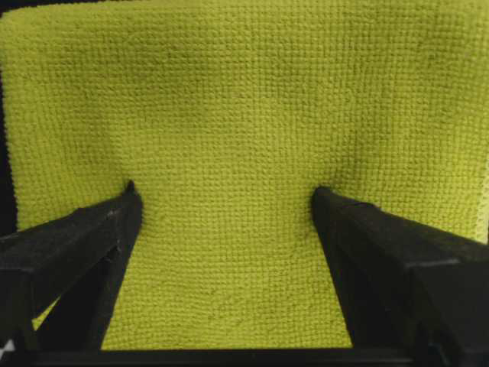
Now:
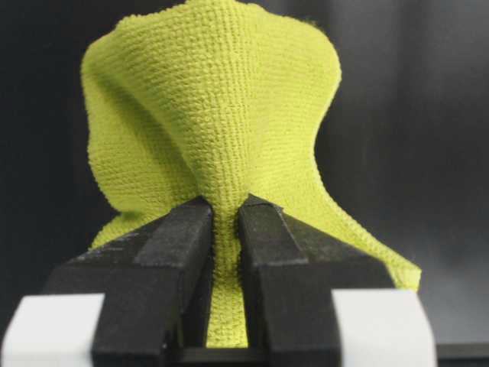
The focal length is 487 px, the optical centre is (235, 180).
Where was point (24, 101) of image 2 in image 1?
out of view
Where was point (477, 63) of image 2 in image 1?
out of view
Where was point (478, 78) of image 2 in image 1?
out of view
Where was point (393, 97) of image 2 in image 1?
out of view
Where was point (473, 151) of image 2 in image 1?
out of view
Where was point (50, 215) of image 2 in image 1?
out of view
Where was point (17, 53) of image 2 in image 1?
out of view
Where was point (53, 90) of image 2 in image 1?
out of view
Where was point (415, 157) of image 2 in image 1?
out of view
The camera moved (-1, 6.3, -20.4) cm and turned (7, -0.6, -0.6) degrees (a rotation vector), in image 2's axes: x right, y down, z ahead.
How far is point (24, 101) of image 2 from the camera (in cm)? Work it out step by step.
Match in image 1: out of view, so can't triangulate
Estimated depth ≈ 33.3 cm
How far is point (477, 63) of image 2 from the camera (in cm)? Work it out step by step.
Match in image 1: out of view, so can't triangulate
Estimated depth ≈ 31.3 cm
